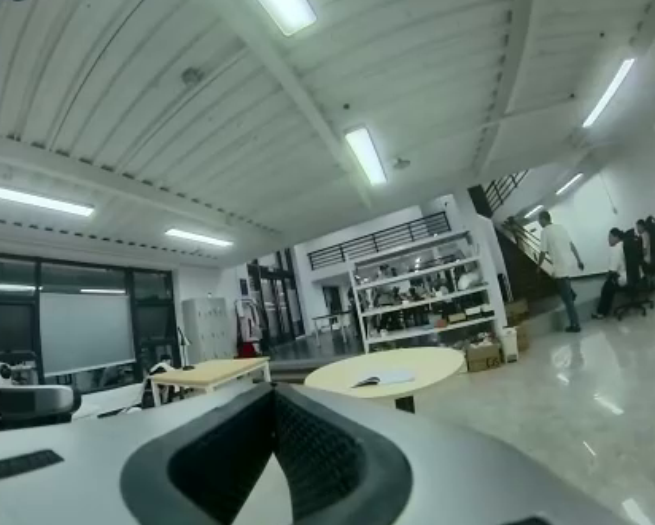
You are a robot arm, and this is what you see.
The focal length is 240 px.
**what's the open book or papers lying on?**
the round table

**Estimate how far the surface at (484, 269) lies from the table located at (409, 368) in the physical scene.**
9.4 ft

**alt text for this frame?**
Tilted wide-angle view of a workshop-style room with tables, shelving, a staircase and a few people on the right.

**Check whether the distance from the camera to the table located at (409, 368) exceeds 10 ft.**
Nope

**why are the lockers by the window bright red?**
They aren't red, the lockers are a pale grey or white.

